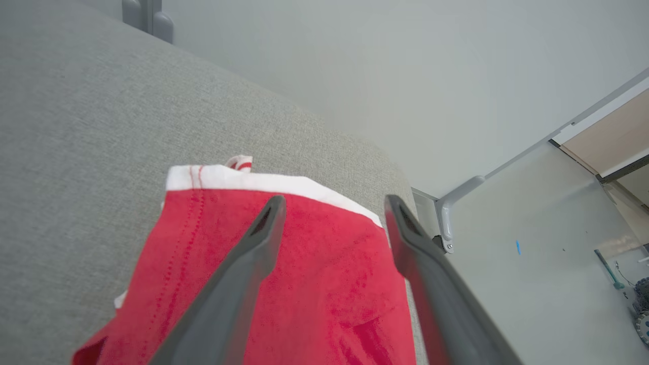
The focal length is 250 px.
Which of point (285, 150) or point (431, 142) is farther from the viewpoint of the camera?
point (431, 142)

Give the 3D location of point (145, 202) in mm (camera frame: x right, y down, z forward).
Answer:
(-126, 15, 175)

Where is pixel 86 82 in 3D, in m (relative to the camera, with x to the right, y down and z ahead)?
(-0.202, -0.084, 0.204)

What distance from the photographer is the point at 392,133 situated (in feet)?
2.28

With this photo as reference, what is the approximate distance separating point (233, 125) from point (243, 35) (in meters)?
0.39

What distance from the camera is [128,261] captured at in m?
0.15

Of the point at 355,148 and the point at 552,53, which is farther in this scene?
the point at 552,53

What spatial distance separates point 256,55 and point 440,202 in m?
0.76

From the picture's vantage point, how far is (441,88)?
1.933 feet

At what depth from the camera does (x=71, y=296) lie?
5.19 inches

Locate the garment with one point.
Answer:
(324, 284)

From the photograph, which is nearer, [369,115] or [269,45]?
[269,45]

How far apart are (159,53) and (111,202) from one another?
18.5 centimetres

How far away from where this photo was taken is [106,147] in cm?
18.3

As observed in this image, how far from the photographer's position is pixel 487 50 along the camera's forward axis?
0.52 meters

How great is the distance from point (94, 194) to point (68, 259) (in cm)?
4.4

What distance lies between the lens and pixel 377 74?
1.891ft

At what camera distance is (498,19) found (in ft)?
1.54
